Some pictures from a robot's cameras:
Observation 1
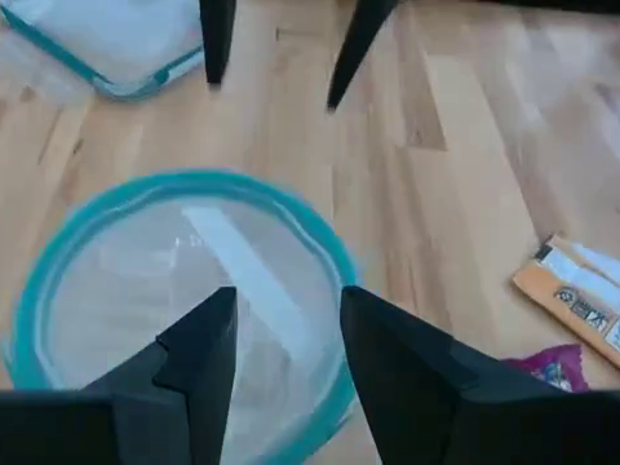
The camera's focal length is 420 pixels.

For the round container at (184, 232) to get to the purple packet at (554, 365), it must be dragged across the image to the right.
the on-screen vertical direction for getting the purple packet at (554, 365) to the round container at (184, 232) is up
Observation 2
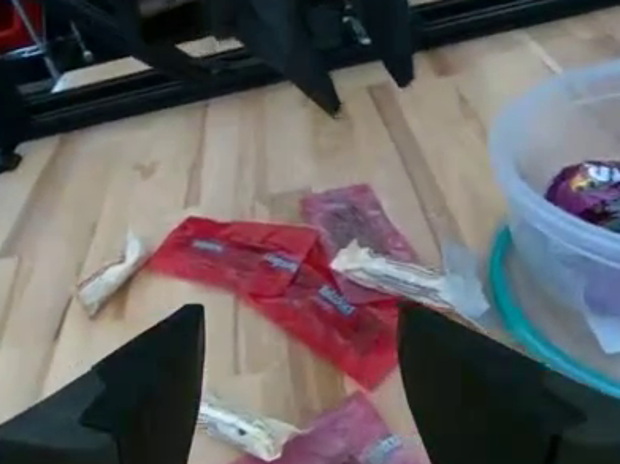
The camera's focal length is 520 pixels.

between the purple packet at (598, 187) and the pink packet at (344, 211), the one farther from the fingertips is the pink packet.
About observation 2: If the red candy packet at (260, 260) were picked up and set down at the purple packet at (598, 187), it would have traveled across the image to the right.
